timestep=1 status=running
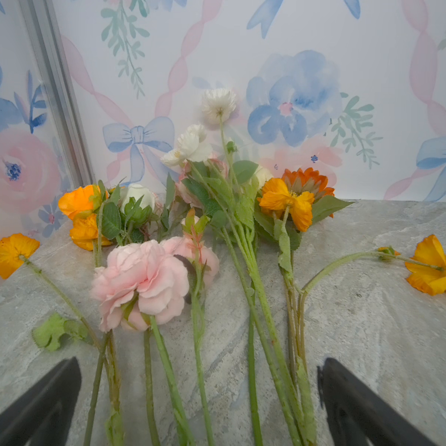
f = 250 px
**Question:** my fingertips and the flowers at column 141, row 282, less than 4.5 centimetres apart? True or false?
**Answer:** False.

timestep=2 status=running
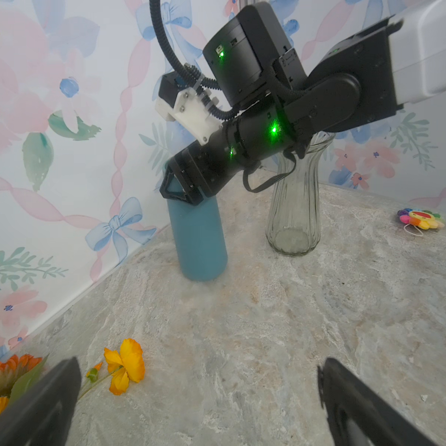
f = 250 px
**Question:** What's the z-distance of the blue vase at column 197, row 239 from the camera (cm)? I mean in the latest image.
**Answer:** 42.4 centimetres.

